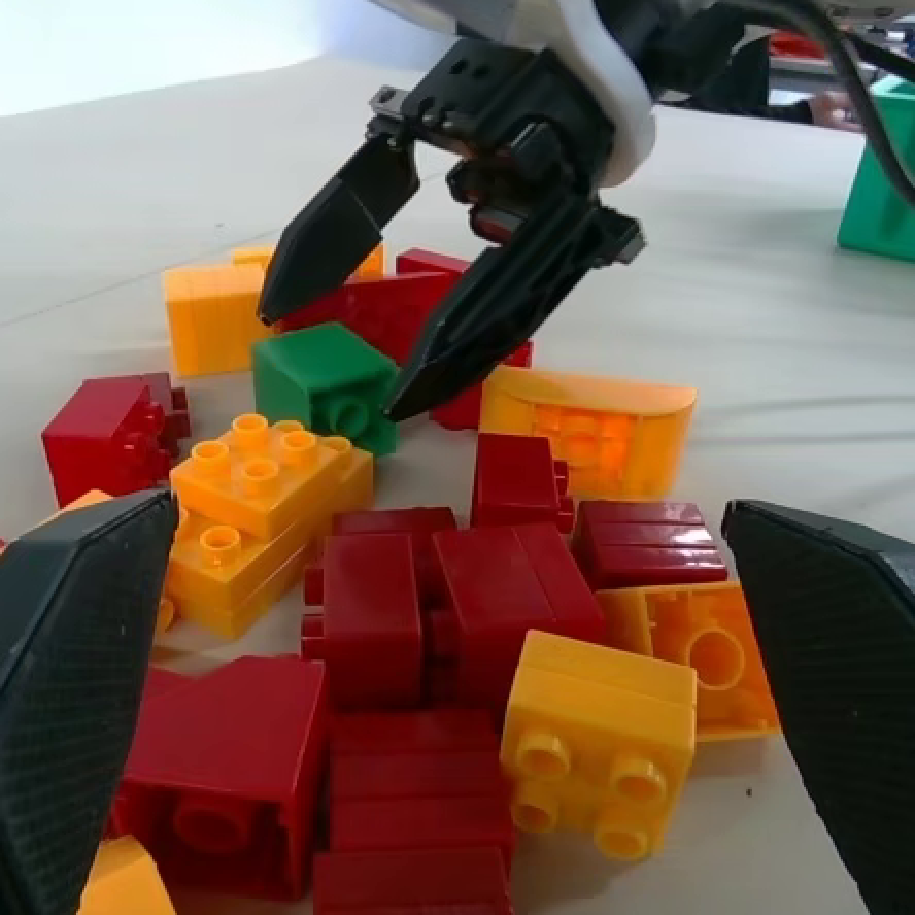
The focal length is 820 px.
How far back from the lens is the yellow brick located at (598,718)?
It's 13.3 centimeters away.
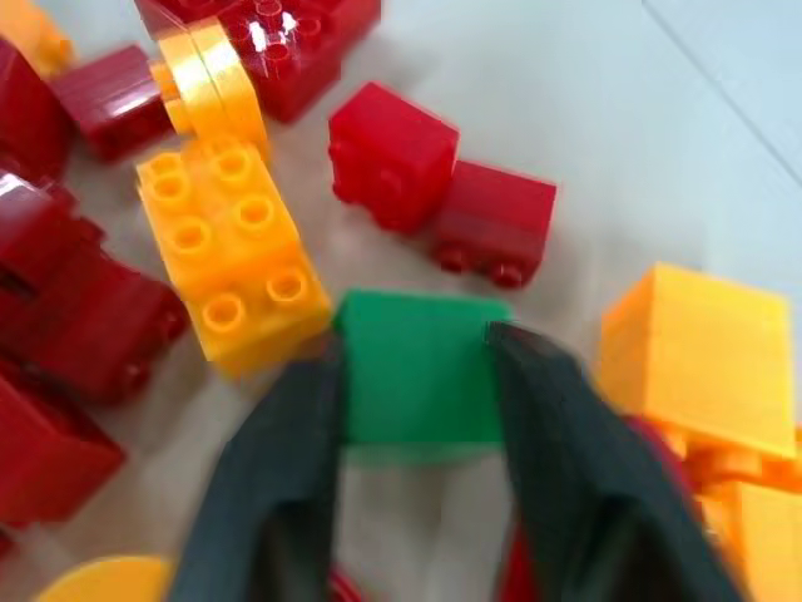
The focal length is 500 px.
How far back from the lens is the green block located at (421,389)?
It's 9.7 centimeters away.
